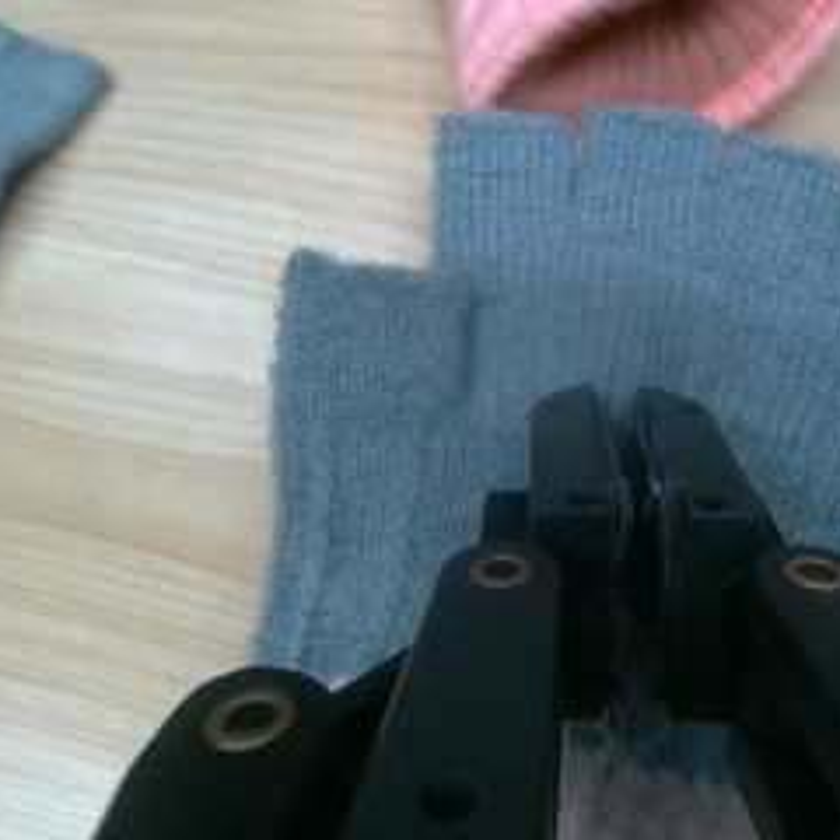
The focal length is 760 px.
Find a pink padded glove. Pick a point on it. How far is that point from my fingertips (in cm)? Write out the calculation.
Where the fingertips would meet: pixel (598, 463), depth ~ 11.2 cm
Pink padded glove: pixel (705, 57), depth ~ 16.7 cm
Forward = object depth - fingertip depth = 16.7 - 11.2 = 5.5 cm
Right of the fingertips ~ 2.8 cm
Down from the fingertips ~ -8.6 cm
Straight-line distance = sqrt(forward**2 + right**2 + down**2) = sqrt(5.5**2 + 2.8**2 + (-8.6)**2) = 10.6 cm
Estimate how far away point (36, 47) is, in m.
0.201
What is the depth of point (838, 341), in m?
0.132
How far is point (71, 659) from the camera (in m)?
0.141
